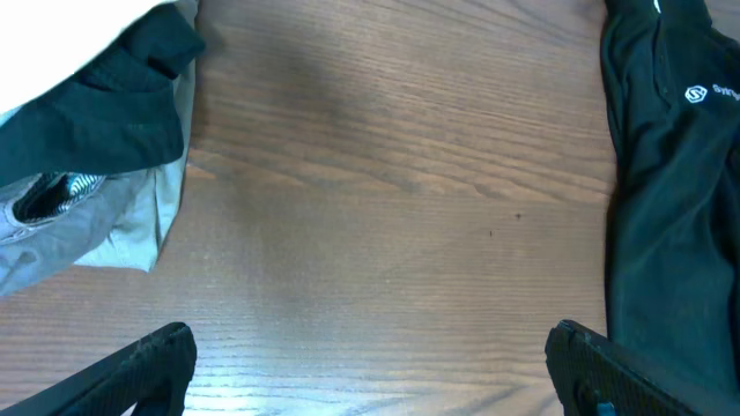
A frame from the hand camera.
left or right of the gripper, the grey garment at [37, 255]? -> left
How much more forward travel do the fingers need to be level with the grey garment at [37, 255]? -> 10.5 cm
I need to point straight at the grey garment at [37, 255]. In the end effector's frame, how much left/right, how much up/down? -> 18.9 cm to the left; 4.4 cm down
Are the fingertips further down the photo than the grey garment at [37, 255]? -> yes
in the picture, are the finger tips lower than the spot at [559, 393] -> no
